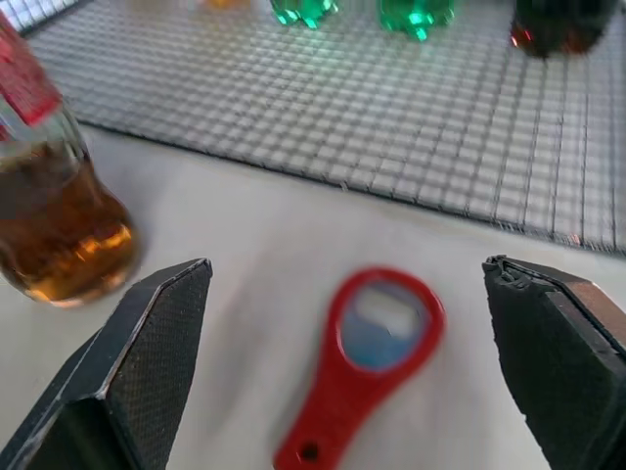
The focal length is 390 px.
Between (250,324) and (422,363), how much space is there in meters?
0.069

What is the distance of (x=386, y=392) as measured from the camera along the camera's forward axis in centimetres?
13.7

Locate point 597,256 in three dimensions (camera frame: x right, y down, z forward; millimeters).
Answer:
(129, 10, 172)

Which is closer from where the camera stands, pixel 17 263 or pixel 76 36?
pixel 17 263

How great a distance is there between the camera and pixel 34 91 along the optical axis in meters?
0.134

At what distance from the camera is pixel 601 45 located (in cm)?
27.2

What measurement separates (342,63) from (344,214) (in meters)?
0.147

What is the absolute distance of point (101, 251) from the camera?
0.174 metres

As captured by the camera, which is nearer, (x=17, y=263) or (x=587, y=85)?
(x=17, y=263)

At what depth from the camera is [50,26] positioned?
355mm

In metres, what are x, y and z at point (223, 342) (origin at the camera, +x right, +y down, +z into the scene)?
(-0.035, 0.044, 0.157)

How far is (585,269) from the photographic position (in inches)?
6.62

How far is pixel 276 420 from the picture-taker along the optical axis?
0.137 metres

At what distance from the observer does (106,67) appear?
1.009ft

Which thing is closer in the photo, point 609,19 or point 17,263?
point 17,263

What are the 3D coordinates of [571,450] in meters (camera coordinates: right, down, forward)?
(0.044, 0.037, 0.065)

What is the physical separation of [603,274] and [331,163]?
14.0cm

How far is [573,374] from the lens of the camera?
0.065 metres

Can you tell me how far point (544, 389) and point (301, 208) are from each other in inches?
5.66

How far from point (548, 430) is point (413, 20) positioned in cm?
29.8

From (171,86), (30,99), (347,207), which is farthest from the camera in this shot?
(171,86)

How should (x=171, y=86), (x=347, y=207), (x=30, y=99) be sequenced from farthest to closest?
(x=171, y=86) > (x=347, y=207) > (x=30, y=99)

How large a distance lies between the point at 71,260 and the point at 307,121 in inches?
6.03
